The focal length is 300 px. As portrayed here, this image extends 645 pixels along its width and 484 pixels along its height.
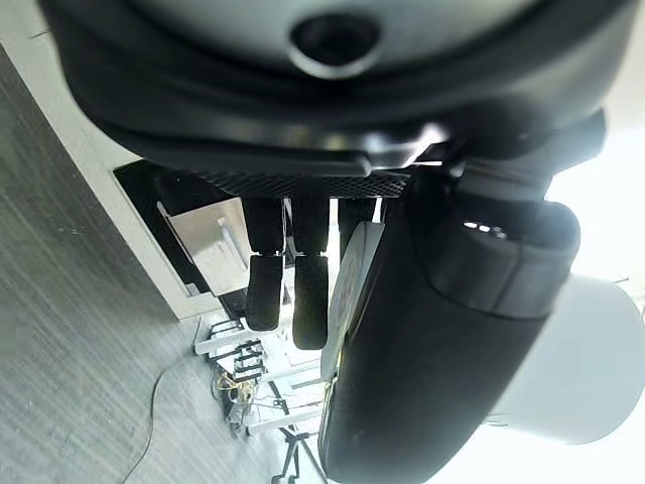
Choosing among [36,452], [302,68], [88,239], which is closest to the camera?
[302,68]

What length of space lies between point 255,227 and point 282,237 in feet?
0.046

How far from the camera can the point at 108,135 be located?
0.054 m

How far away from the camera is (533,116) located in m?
0.048

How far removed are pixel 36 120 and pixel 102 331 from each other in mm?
703

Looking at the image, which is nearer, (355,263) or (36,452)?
(355,263)

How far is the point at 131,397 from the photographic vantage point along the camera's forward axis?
100.9 cm

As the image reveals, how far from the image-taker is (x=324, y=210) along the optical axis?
13.6 cm

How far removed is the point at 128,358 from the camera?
1047 mm

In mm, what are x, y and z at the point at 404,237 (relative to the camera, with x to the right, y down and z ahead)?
(14, -4, 66)

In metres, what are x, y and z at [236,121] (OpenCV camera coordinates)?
(-0.017, -0.022, 0.050)

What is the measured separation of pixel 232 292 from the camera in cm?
106.6

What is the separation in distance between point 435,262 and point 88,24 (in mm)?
66

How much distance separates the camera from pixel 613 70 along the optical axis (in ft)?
0.142

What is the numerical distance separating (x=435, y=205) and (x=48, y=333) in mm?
1120

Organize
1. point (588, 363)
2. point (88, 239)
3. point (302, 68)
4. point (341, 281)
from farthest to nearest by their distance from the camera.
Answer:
point (88, 239)
point (341, 281)
point (588, 363)
point (302, 68)

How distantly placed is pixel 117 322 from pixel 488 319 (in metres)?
1.283

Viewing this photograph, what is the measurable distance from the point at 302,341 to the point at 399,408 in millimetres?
74

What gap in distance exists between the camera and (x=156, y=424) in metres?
1.078

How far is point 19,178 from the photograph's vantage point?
2.785 feet

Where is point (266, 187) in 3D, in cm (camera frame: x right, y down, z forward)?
(-2.4, -2.2, 9.9)

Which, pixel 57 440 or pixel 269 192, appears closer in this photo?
pixel 269 192

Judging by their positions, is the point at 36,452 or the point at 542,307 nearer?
the point at 542,307
